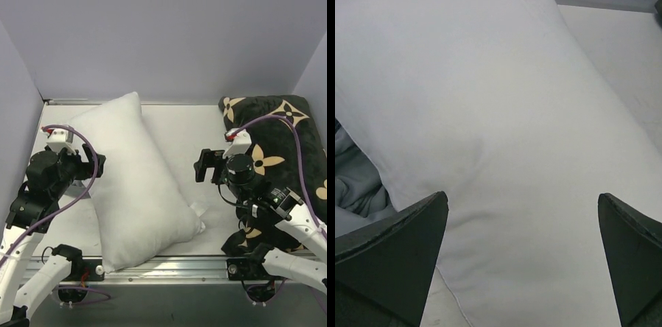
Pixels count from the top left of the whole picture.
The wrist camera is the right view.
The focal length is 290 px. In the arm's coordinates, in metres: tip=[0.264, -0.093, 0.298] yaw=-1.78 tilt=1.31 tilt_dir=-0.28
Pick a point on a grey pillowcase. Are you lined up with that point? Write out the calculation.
Grey pillowcase: pixel (339, 186)
Spot straight below the gripper: (493, 236)
Error right in the picture ≈ -0.181 m
Error up in the picture ≈ 0.071 m
Picture right, in the arm's axes = (cos(yaw), sin(yaw)) = (cos(-1.78), sin(-1.78)) = (-0.208, -0.978)
Picture up, in the arm's axes = (-sin(yaw), cos(yaw)) = (0.978, -0.208)
Move = error right · picture right + error up · picture up = -0.181 · (-0.208, -0.978) + 0.071 · (0.978, -0.208) = (0.107, 0.162) m
Goal = tip + move = (0.264, -0.093) + (0.107, 0.162) = (0.371, 0.069) m
Length of the move = √(0.107² + 0.162²) = 0.194 m
Lined up (within 0.02 m)? 0.194 ≥ 0.02, so no
